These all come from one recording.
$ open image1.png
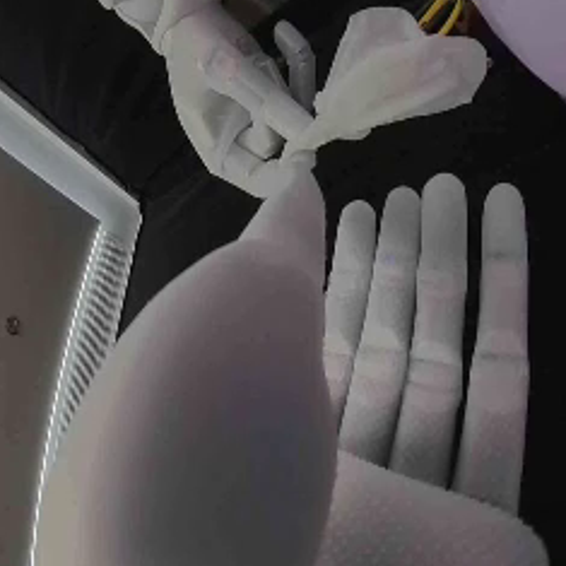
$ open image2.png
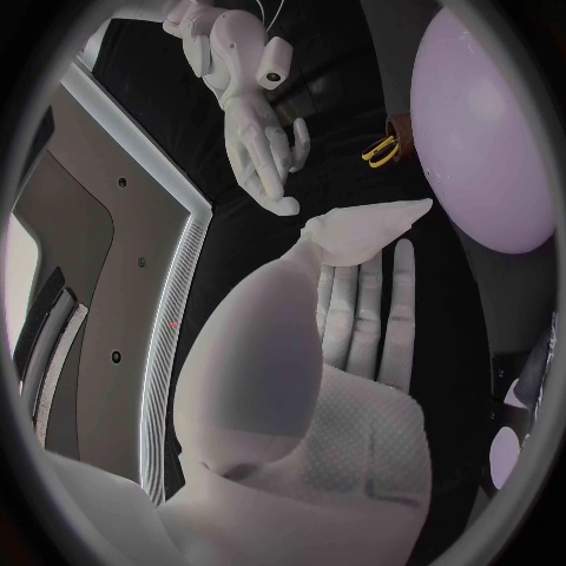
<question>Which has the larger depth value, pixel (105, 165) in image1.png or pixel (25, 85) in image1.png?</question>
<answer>pixel (105, 165) in image1.png</answer>
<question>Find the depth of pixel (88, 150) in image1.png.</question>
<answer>1.40 metres</answer>
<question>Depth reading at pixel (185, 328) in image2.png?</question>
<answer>1.14 metres</answer>
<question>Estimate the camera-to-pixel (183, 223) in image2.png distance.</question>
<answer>1.24 metres</answer>
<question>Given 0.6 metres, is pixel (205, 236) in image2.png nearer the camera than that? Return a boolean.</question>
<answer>false</answer>
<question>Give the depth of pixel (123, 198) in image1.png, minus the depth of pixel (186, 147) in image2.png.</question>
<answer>0.51 metres</answer>
